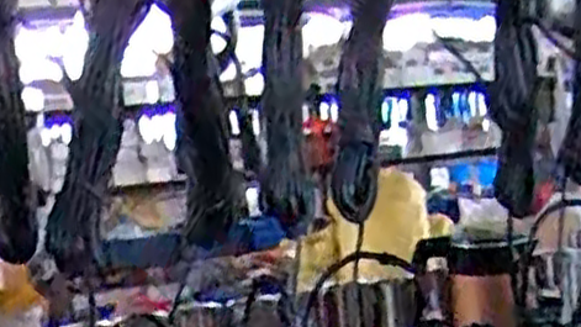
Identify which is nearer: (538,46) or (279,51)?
(279,51)

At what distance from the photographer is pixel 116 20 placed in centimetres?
105.2

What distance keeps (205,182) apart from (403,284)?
51.1 cm

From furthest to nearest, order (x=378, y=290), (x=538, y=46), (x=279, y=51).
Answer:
(x=378, y=290) > (x=538, y=46) > (x=279, y=51)

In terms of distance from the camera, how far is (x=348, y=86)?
1094mm

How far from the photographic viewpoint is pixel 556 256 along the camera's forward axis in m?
1.730

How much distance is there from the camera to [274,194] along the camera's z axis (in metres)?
1.174

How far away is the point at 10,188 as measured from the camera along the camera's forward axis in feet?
3.241

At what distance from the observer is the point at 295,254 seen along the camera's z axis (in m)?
1.266

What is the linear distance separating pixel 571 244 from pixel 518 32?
0.600 m

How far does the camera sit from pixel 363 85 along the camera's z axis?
3.558 feet

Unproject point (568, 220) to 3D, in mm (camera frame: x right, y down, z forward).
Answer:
(490, 100, 1625)

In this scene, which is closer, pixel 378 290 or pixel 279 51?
pixel 279 51

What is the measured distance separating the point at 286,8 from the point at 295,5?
0.019m

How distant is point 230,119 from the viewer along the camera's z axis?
1.115 metres

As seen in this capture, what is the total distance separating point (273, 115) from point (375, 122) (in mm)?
118

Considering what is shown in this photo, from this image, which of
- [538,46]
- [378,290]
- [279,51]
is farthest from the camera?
[378,290]

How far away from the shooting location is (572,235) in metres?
1.640

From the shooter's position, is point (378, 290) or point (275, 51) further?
point (378, 290)

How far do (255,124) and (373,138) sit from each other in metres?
0.140

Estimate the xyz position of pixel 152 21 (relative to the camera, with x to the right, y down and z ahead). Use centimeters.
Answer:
(-16.7, -17.2, 114.9)

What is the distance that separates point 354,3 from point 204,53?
0.196 meters

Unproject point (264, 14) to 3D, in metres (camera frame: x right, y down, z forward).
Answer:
(-0.031, -0.179, 1.131)
